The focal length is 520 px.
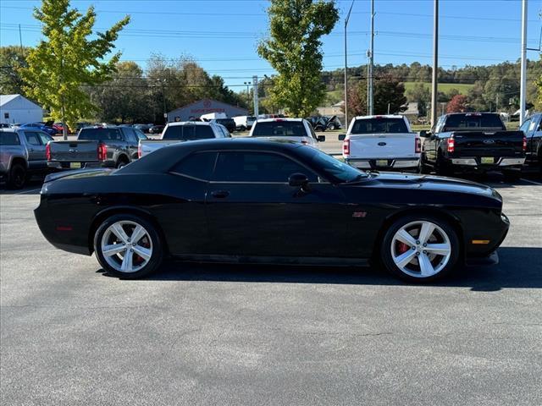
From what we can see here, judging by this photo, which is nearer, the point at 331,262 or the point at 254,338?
the point at 254,338

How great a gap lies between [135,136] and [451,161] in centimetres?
1017

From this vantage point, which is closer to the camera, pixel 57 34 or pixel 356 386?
pixel 356 386

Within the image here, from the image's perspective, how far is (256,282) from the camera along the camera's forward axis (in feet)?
18.3

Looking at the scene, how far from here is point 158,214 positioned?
566 cm

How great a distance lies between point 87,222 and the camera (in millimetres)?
5832

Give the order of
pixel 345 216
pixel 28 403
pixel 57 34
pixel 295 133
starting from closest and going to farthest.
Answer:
pixel 28 403, pixel 345 216, pixel 295 133, pixel 57 34

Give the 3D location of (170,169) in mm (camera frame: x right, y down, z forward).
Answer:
(-1120, -373, 5777)

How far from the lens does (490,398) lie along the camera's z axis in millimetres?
3145

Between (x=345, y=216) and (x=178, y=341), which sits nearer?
(x=178, y=341)

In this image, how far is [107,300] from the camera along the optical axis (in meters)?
5.15

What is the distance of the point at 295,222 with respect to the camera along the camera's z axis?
5395mm

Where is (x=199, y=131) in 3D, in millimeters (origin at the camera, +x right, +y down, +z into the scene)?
(-2072, -2072, 14992)

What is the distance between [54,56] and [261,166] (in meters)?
22.5

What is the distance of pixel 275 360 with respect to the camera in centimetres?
375

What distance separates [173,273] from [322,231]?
186cm

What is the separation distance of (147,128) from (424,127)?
33979 mm

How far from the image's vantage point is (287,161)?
558cm

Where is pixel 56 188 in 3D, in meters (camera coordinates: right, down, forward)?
(-2.47, -0.17, 5.95)

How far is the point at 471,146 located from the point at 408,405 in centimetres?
1096

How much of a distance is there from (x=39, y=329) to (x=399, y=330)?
3.05 meters

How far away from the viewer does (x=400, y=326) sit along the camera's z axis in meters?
4.30

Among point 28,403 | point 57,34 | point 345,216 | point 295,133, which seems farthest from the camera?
point 57,34
